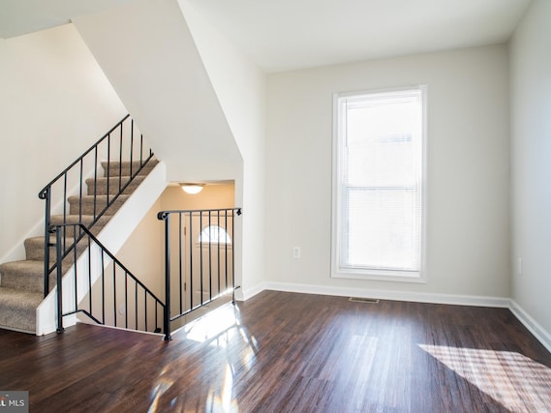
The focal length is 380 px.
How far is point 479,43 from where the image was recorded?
351 cm

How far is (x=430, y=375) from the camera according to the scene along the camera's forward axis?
2118 millimetres

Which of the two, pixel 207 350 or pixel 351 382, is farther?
pixel 207 350

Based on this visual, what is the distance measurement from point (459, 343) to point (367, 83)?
8.56ft

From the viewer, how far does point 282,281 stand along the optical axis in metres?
4.24

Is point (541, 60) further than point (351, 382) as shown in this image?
Yes

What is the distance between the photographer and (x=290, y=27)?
323 centimetres

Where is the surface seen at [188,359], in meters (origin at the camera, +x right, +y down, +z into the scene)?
(-0.53, 0.92, 2.28)

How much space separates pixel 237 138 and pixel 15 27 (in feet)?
6.60

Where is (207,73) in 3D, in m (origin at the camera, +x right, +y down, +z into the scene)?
(-0.56, -1.10, 3.12)

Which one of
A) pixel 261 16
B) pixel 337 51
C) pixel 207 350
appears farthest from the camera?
pixel 337 51

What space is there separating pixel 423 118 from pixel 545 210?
59.1 inches

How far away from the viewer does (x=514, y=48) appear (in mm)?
3314

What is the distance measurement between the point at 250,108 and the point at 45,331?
8.75 ft

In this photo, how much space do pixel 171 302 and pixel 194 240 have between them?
929 mm

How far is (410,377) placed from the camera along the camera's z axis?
2091 millimetres

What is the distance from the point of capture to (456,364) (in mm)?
2275

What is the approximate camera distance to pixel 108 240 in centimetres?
334

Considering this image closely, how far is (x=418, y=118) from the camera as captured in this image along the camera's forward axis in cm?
381

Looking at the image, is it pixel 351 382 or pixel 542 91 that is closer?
pixel 351 382

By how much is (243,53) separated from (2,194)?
8.36ft

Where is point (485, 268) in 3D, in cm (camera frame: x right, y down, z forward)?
(197, 58, 358)

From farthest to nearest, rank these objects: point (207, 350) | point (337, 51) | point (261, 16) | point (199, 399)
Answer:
point (337, 51) > point (261, 16) > point (207, 350) > point (199, 399)
